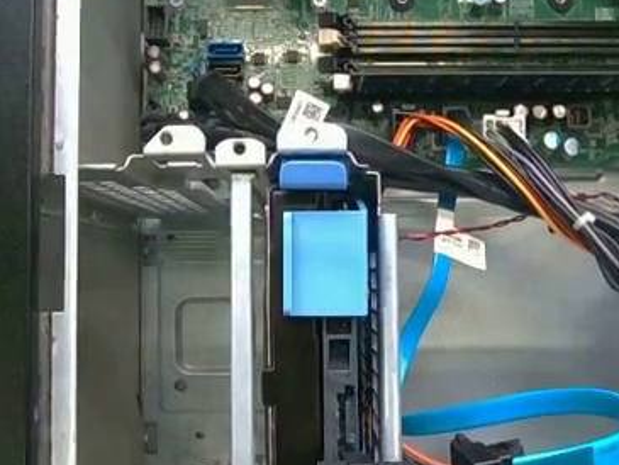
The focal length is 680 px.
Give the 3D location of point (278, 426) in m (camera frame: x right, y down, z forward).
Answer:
(-0.008, 0.049, 0.170)

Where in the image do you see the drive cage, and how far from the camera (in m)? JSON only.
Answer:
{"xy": [175, 330], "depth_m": 0.319}

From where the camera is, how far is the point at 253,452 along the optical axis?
0.552ft

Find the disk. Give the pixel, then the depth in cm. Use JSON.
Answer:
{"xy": [328, 263], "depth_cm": 16.7}

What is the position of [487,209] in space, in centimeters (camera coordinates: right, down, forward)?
(7.2, -0.9, 27.0)

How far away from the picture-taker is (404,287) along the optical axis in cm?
31.2

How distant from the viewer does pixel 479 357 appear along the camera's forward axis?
1.058 feet

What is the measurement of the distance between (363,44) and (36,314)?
0.664 ft

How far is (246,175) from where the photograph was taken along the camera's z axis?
171 mm

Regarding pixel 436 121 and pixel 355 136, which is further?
pixel 436 121

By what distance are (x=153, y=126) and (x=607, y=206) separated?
8.31 inches

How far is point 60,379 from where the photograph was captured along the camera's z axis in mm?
155

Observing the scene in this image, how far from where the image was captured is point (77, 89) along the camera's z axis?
0.160 metres

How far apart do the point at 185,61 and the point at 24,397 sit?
19.9 cm

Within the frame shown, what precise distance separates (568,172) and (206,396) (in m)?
0.199

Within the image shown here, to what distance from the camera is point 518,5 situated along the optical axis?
313mm

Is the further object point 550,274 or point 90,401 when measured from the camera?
point 550,274

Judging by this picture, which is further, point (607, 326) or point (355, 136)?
point (607, 326)

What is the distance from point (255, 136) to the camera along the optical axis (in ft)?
0.821
